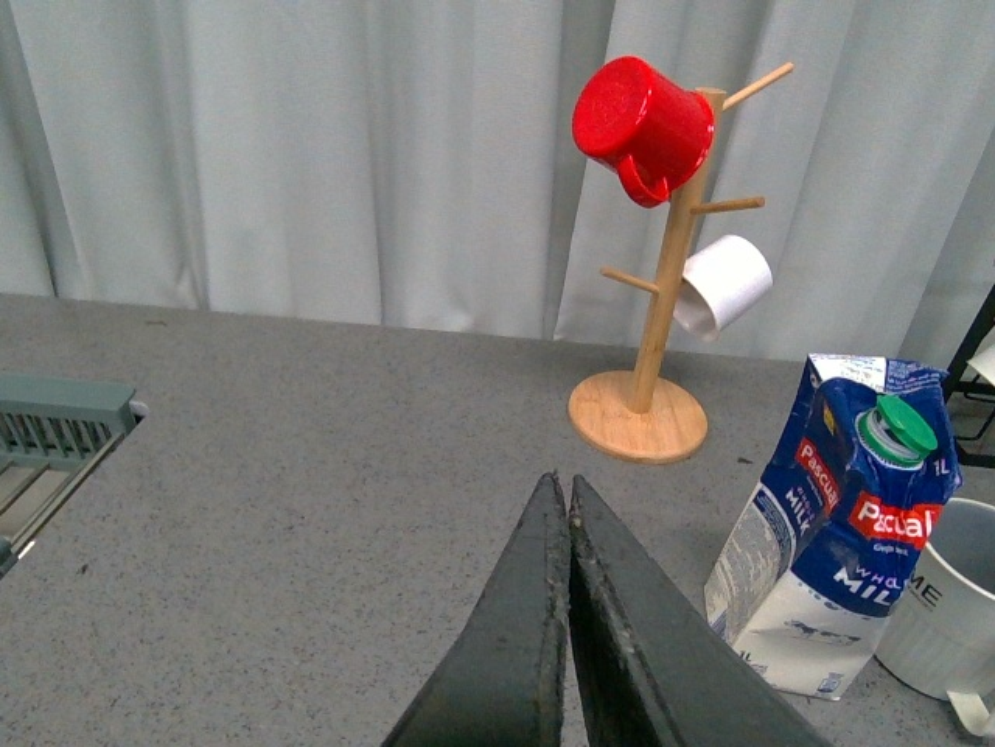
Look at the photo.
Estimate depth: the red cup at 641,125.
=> The red cup at 641,125 lies at roughly 382 mm from the camera.
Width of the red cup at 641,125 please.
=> The physical width of the red cup at 641,125 comes out to 91 mm.
